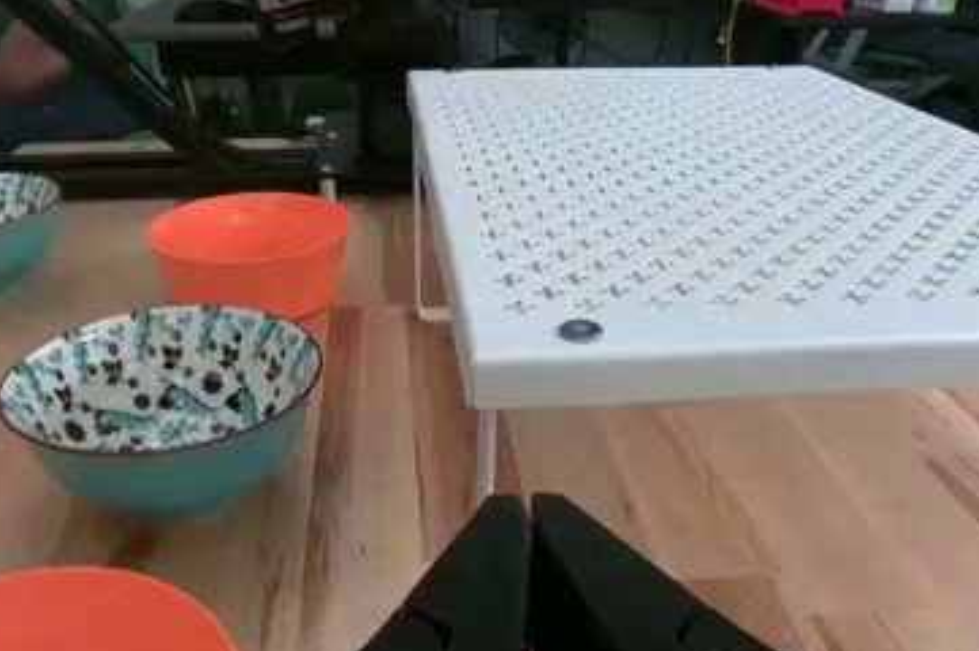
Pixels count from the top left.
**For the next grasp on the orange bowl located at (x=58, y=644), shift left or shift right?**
left

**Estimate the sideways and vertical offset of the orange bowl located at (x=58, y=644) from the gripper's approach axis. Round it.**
left by 12 centimeters, then down by 10 centimeters

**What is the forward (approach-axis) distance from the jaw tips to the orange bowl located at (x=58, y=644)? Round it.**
11 centimeters

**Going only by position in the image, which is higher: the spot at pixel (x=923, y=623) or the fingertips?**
the fingertips

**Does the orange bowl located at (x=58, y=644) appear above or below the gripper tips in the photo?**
below

